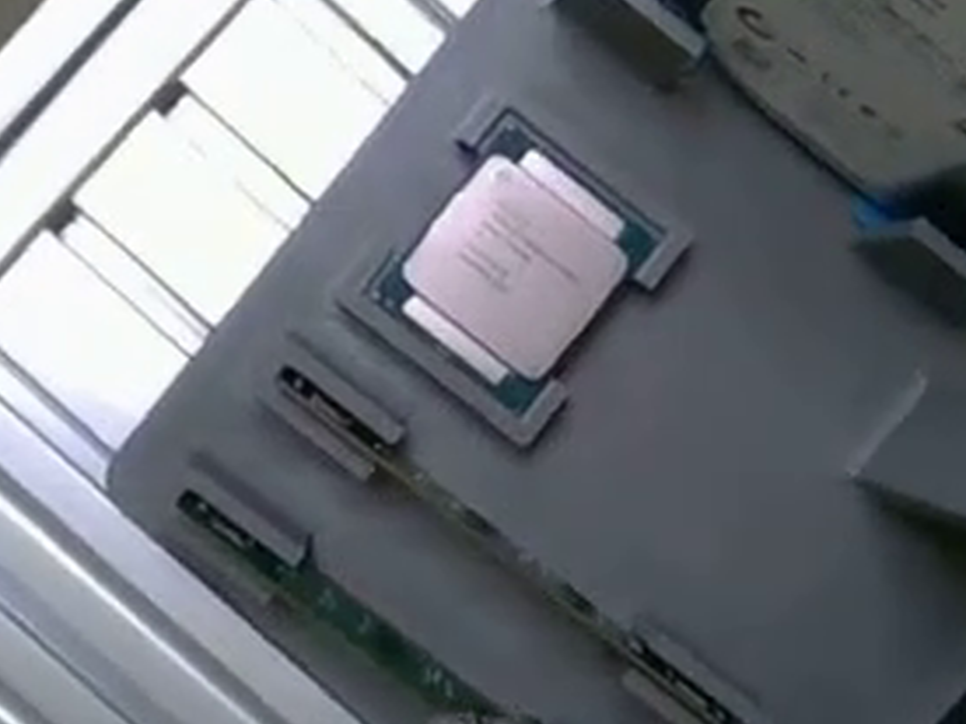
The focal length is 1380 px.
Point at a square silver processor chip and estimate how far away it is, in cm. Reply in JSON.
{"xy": [509, 264], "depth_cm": 31.9}
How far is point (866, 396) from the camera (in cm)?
33.6
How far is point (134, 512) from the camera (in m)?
0.340
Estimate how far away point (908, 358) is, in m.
0.335
